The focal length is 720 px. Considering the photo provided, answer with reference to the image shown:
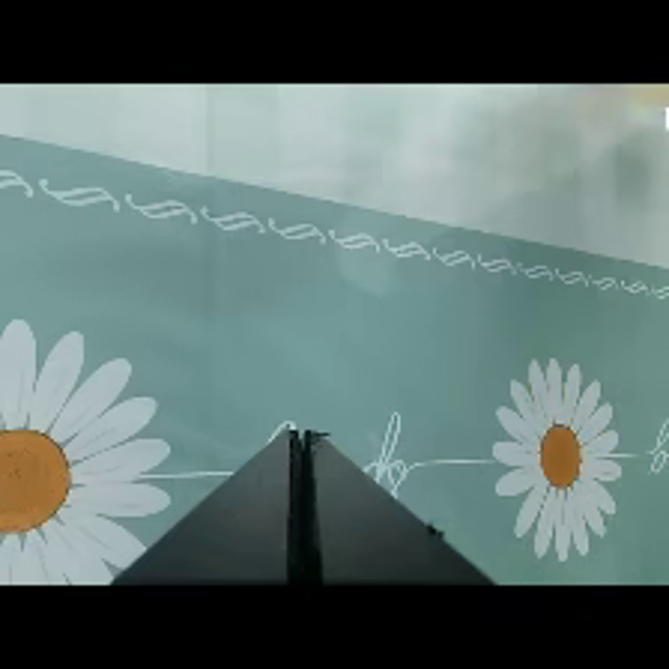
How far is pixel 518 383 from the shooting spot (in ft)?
1.407

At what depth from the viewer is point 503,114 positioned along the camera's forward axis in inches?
17.56

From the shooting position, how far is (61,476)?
0.278 metres

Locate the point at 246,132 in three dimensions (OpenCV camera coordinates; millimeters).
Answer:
(-31, -102, 342)

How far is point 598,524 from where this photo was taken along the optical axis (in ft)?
1.501

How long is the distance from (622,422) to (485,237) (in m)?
0.167

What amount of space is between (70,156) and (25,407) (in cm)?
10.4

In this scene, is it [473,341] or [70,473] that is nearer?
[70,473]

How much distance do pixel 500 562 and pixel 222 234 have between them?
0.787 feet

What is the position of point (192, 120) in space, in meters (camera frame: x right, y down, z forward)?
(-0.054, -0.103, 0.327)

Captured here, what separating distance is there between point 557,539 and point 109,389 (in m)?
0.288

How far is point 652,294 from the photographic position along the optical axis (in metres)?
0.517

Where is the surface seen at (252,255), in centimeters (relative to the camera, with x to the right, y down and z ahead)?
(-2.8, -4.3, 33.7)

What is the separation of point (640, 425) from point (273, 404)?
0.958 ft

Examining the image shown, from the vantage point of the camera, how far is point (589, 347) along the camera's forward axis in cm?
47.0

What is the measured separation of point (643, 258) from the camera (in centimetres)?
51.5

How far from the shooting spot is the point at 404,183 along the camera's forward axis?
15.56 inches

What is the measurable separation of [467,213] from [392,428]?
0.455 ft

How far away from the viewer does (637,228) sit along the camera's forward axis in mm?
514

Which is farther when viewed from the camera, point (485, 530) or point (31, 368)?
point (485, 530)
